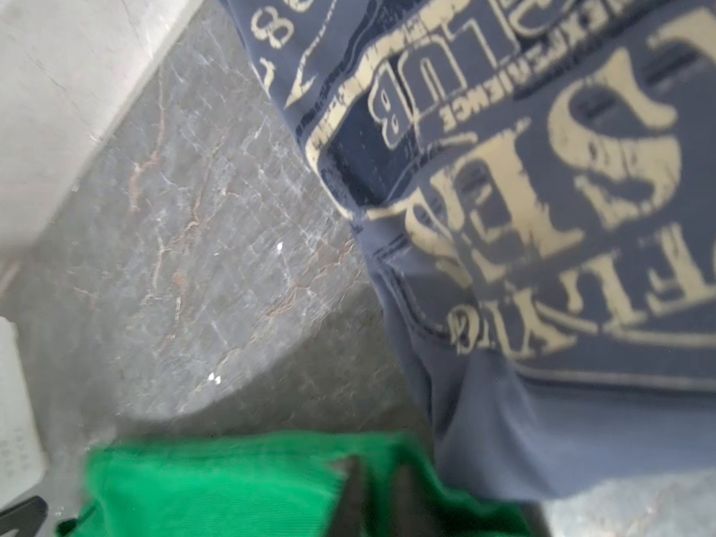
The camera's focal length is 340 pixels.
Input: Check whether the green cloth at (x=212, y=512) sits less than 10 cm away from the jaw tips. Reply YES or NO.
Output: NO
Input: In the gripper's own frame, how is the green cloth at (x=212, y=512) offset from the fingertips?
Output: left 11.7 cm, down 15.7 cm and forward 8.7 cm
